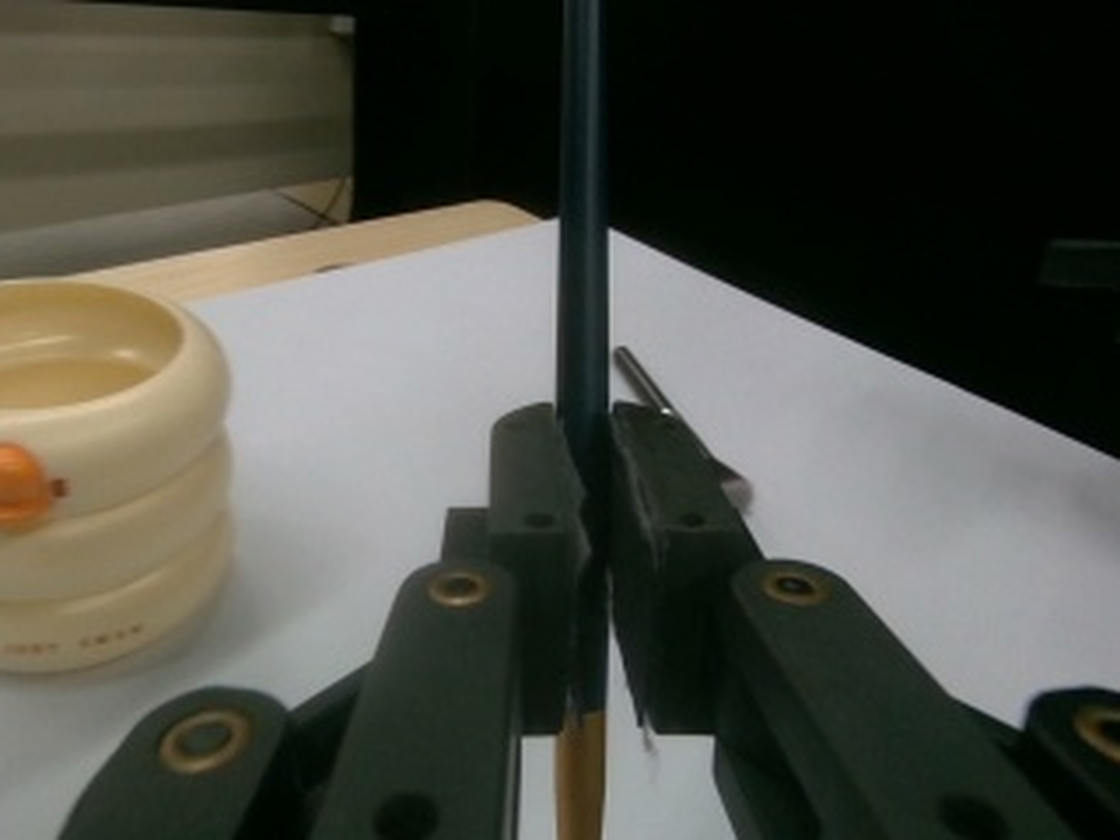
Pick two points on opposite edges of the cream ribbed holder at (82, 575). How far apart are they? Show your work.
Real span ≈ 12.3 cm
Edges: (29, 281), (29, 670)
Span in the image = 670 - 281 = 389 px
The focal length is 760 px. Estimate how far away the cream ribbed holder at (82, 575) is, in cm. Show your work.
Depth = focal length × real span / span in the image = 760 × 12.3 / 389 = 24.0 cm
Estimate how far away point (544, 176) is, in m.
1.441
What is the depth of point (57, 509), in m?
0.202
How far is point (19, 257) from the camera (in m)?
1.458
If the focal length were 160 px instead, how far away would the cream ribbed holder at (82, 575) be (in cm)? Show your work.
Depth = focal length × real span / span in the image = 160 × 12.3 / 389 = 5.1 cm
